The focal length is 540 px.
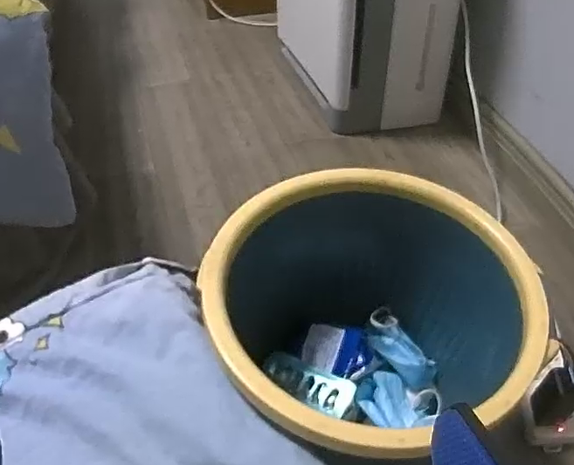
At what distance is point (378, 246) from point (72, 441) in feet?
1.056

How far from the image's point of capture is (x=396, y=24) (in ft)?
2.810

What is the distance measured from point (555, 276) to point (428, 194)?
16.50 inches

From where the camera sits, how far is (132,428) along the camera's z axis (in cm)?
31.3

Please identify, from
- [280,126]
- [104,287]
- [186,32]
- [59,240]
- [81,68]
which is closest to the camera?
[104,287]

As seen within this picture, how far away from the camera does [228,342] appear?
33.6 centimetres

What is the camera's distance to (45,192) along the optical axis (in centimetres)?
54.6

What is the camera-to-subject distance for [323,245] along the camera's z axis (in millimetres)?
496

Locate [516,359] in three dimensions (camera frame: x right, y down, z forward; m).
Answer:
(0.165, 0.087, 0.349)

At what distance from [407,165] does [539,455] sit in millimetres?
543

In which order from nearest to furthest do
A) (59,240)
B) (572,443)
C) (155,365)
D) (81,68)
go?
(155,365) → (572,443) → (59,240) → (81,68)

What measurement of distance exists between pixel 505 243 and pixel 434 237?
7.6 centimetres

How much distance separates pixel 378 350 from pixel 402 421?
8.0cm

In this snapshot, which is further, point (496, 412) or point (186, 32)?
point (186, 32)

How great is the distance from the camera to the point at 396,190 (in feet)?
1.529

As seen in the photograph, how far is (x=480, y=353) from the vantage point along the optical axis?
44.8 cm

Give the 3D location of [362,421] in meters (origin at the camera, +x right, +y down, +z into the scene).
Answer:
(0.077, 0.184, 0.502)

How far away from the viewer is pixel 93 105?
41.67 inches

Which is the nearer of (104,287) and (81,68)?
(104,287)

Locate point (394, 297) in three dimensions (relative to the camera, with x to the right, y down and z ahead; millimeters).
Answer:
(111, 65, 541)

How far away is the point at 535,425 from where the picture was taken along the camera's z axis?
1.791ft

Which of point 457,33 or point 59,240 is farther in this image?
point 457,33
